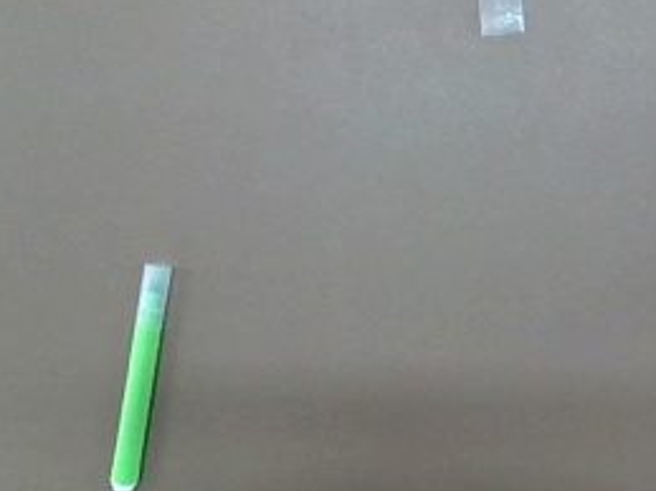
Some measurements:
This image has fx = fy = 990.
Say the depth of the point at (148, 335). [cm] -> Roughly 57.2 centimeters from the viewpoint.
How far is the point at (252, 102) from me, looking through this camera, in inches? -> It's 22.2 inches away.
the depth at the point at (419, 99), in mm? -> The depth is 550 millimeters.
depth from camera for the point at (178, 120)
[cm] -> Around 56.9 centimeters.
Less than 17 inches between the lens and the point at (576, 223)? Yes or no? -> No.
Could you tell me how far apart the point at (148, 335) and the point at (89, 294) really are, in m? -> I get 0.043 meters.
